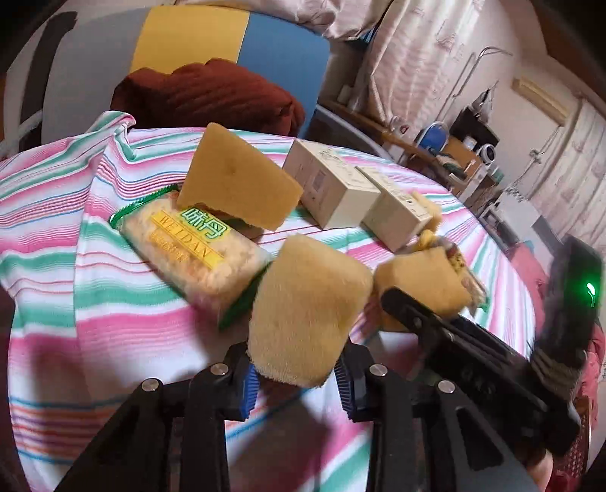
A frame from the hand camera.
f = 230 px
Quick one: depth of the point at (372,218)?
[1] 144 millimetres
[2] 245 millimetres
2

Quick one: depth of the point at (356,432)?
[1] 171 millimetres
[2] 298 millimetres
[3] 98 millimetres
3

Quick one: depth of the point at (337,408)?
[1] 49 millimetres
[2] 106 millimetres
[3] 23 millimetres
2

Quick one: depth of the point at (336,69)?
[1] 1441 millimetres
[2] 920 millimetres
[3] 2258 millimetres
2

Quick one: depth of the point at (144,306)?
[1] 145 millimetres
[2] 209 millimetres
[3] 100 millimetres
3

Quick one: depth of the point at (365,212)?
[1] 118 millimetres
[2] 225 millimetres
2

